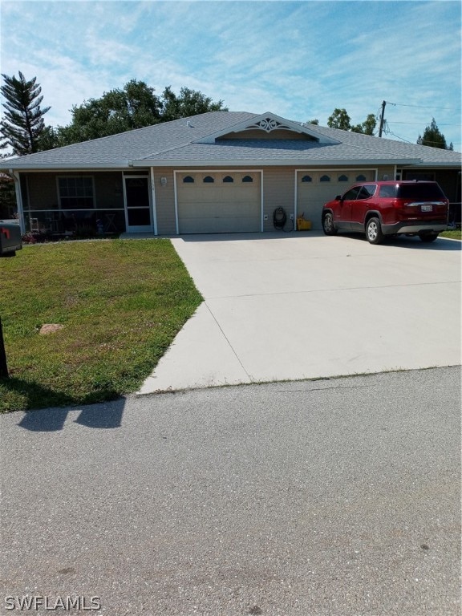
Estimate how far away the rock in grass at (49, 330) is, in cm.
654.7
